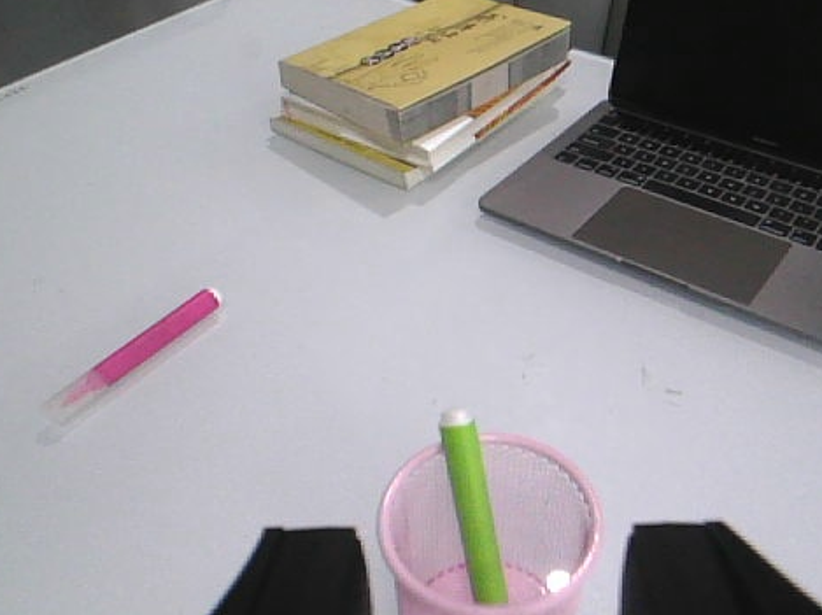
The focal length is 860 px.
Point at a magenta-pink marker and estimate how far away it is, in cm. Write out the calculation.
Location: (77, 398)
Edge pixels: (51, 416), (215, 293)
Size in pixels = sqrt((215 - 51)^2 + (416 - 293)^2) = 205 px
True size ≈ 12.4 cm
Depth = focal length * true size / size in pixels = 860 * 12.4 / 205 = 52.0 cm
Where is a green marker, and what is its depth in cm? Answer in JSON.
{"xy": [458, 428], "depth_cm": 35.2}
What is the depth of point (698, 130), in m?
0.741
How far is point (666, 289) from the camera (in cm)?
60.0
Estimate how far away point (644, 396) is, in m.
0.527
